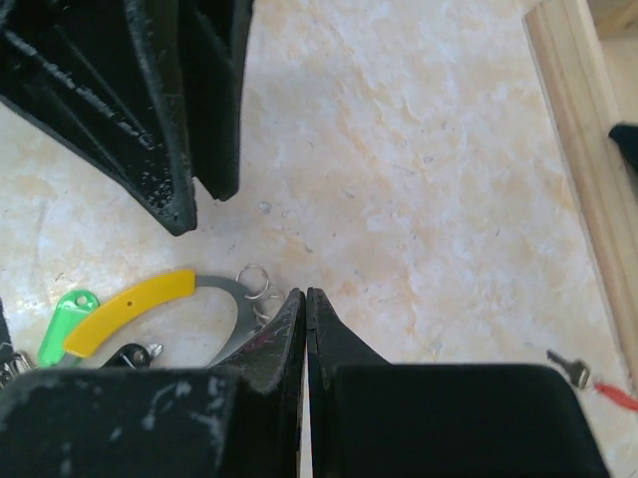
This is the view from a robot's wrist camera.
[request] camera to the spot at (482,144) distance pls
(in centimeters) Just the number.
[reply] 34.9
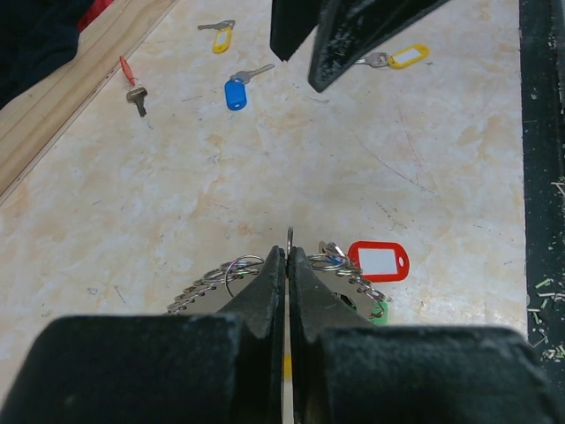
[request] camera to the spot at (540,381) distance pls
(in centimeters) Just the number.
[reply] 3.1
